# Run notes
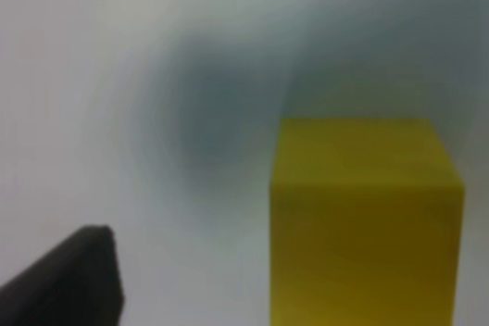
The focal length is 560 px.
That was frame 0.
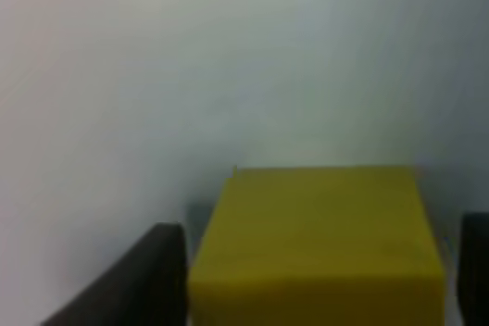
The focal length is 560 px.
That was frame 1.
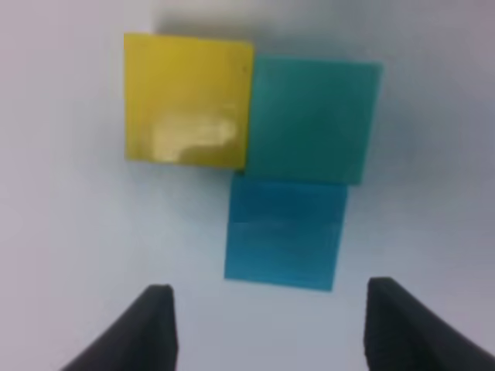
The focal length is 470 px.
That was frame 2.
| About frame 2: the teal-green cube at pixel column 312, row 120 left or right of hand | right |
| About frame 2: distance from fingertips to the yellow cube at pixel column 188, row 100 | 0.07 meters |
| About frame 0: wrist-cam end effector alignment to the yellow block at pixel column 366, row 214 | 0.01 meters right, 0.01 meters up |
